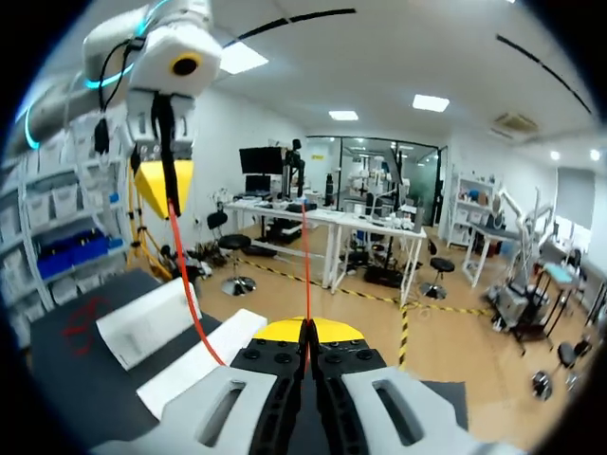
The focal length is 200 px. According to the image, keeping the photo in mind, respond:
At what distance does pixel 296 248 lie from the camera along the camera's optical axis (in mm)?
3138

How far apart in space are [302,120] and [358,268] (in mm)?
4204

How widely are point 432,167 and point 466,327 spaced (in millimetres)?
4736

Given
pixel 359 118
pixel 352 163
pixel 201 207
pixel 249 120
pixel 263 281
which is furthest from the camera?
pixel 352 163

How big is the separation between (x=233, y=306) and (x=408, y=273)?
192.2 cm

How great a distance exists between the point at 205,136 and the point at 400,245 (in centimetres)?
385.6

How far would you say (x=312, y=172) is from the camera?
5586 mm

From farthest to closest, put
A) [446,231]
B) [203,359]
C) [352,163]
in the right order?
[352,163]
[446,231]
[203,359]

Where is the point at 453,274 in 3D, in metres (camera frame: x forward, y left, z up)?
(2.303, -2.109, -0.616)

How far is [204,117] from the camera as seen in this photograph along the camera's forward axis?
239.5cm

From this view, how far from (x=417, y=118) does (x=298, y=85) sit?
8.694 feet

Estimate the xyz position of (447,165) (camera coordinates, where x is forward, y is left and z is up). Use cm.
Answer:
(360.7, -318.2, 153.1)

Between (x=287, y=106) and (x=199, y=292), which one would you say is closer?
(x=199, y=292)

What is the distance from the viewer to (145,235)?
1.888 metres

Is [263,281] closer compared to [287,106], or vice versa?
[263,281]

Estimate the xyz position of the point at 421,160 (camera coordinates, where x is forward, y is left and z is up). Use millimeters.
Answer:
(4810, -3229, 2042)

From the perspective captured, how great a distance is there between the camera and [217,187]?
298.2 cm

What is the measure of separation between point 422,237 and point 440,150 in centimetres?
450.6

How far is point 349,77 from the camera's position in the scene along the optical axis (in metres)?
2.305

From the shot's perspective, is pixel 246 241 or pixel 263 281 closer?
pixel 246 241

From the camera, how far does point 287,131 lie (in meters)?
4.701

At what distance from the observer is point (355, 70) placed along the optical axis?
2.080 metres

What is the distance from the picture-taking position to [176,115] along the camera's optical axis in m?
0.136
